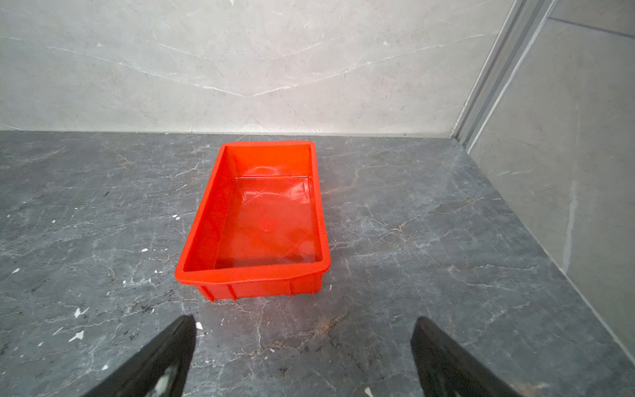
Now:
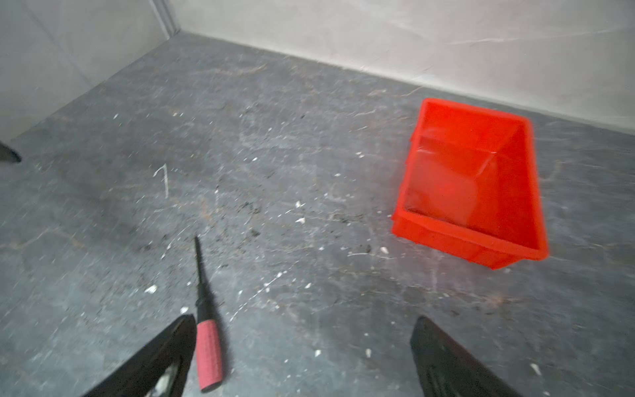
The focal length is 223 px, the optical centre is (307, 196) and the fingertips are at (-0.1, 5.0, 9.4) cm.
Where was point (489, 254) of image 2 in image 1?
[299, 282]
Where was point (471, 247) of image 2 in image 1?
[282, 282]
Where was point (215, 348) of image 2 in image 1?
out of view
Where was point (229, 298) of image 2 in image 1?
out of view
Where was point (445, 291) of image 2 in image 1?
[271, 346]
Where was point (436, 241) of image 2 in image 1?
[252, 289]
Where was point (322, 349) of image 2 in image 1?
out of view
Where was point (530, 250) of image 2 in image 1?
[319, 263]
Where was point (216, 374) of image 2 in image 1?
out of view
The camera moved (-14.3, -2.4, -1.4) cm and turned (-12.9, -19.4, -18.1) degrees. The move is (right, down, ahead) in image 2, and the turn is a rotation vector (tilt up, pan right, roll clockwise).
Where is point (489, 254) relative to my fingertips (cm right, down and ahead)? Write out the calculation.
Match in image 1: (299, 282)
Lens distortion: small
Without the rotation = (299, 282) rotated by (12.9, 19.4, 18.1) degrees = (355, 235)
Disparity in x = 355 - 489 = -134 px
Pixels from centre = 355 - 307 = 48 px
Depth = (focal length * move right - pixels from centre * move ahead) / disparity = (223 * (-14.3) - 48 * (-1.4)) / (-134) = (-3188.9 - (-67.2)) / (-134) = -3121.7 / (-134) = 23.3 cm
Right of the camera ≈ 19.2 cm
Down from the camera ≈ 5.7 cm
From the fingertips = (right, down, depth) - fingertips = (19.2, 5.7, 23.3) - (-0.1, 5.0, 9.4) = (19.3, 0.7, 13.9) cm
Between the fingers? no
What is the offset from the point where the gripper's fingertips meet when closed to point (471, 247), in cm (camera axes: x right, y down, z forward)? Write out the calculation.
Match in image 1: (282, 282)
Lens distortion: small
Without the rotation = (282, 282) rotated by (12.9, 19.4, 18.1) degrees = (340, 229)
Disparity in x = 340 - 471 = -131 px
Pixels from centre = 340 - 307 = 33 px
Depth = (focal length * move right - pixels from centre * move ahead) / disparity = (223 * (-14.3) - 33 * (-1.4)) / (-131) = (-3188.9 - (-46.2)) / (-131) = -3142.7 / (-131) = 24.0 cm
Right of the camera ≈ 17.8 cm
Down from the camera ≈ 5.2 cm
From the fingertips = (right, down, depth) - fingertips = (17.8, 5.2, 24.0) - (-0.1, 5.0, 9.4) = (17.9, 0.2, 14.6) cm
Between the fingers? no
